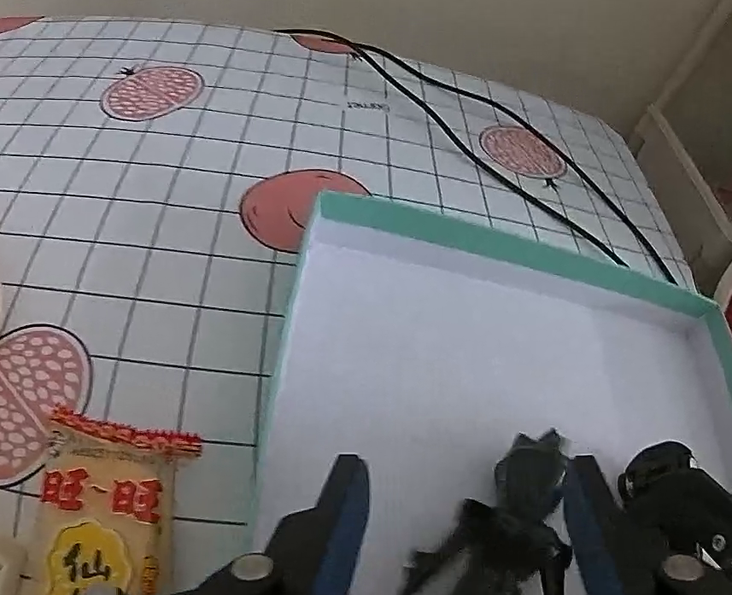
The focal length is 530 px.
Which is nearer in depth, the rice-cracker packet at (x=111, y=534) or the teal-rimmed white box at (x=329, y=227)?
rice-cracker packet
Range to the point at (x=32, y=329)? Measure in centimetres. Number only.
18.7
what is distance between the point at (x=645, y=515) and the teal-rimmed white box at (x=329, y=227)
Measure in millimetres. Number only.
184
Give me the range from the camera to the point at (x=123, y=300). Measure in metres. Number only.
0.206
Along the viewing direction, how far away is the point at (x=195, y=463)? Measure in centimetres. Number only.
17.2
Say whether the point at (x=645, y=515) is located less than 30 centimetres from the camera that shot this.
Yes.
